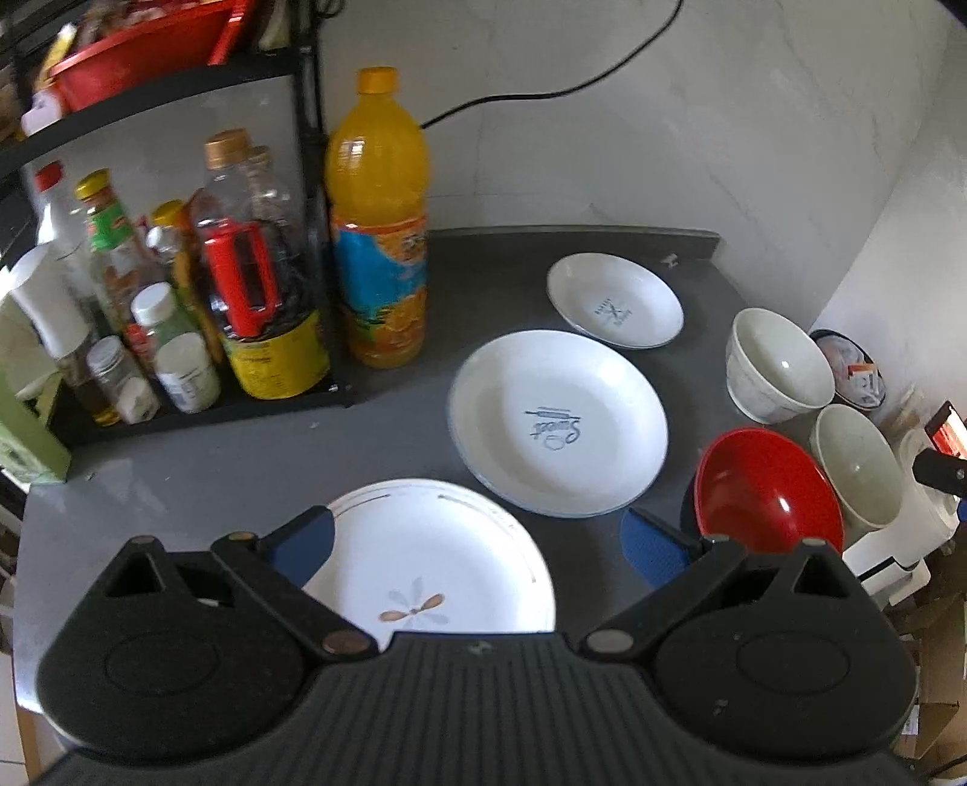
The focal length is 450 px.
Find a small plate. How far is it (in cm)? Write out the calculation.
Pixel: (555, 421)
Edge pixels: (451, 388), (663, 459)
Apparent size = sqrt((663 - 451)**2 + (459 - 388)**2) = 224 px
Real size ~ 20.1 cm
Depth = focal length * real size / apparent size = 450 * 20.1 / 224 = 40.4 cm
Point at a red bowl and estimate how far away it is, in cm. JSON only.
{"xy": [760, 490], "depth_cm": 36.6}
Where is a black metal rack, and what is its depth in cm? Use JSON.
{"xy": [297, 61], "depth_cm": 19.5}
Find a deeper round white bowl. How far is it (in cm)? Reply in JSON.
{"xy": [777, 372], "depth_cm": 48.7}
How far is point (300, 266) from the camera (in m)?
0.321
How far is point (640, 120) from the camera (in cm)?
45.3
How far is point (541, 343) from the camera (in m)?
0.449
